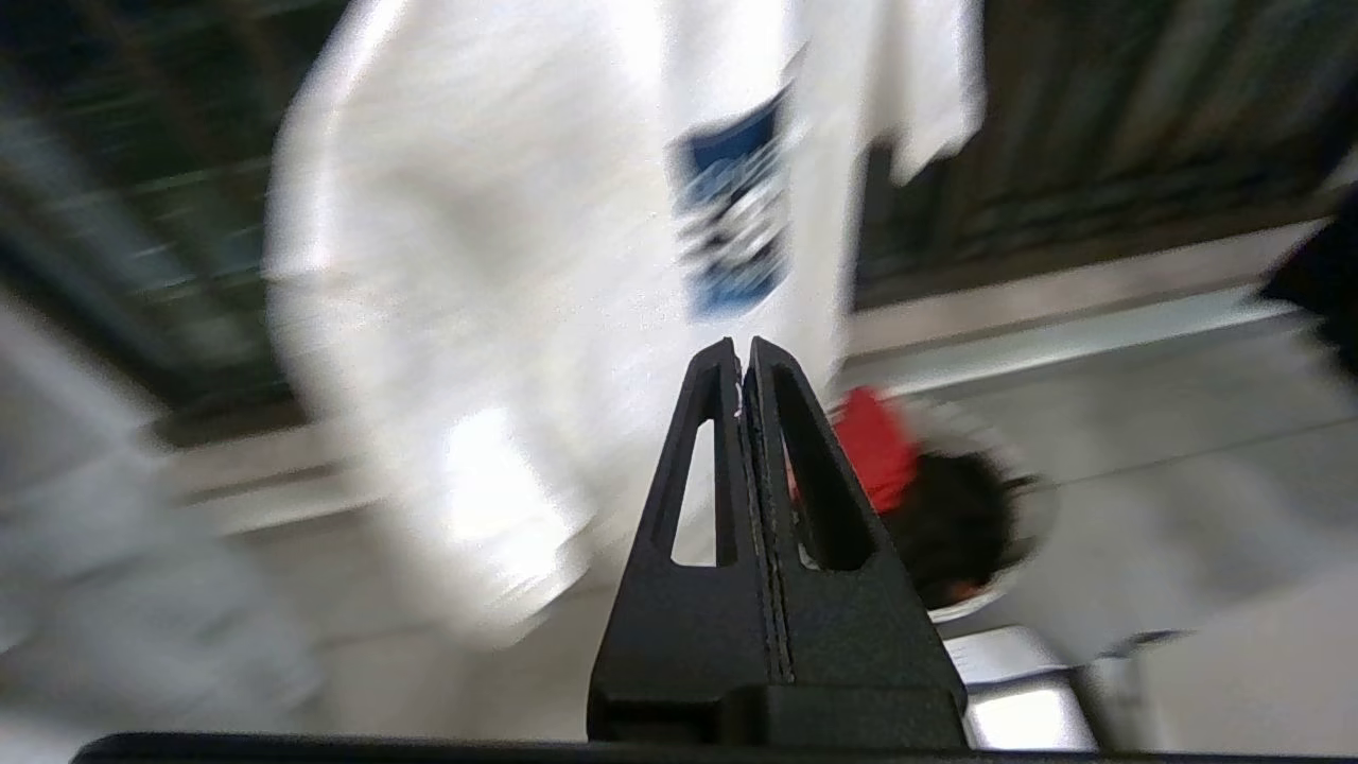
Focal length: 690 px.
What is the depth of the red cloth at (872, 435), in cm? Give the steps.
Real size ~ 17.9 cm
Edge pixels: (850, 392), (903, 494)
Size in pixels = sqrt((903 - 850)**2 + (494 - 392)**2) = 115 px
Distance = focal length * real size / size in pixels = 690 * 17.9 / 115 = 107.4 cm
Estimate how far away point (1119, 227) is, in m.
1.331
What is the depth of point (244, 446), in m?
1.369
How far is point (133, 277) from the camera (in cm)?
107.6
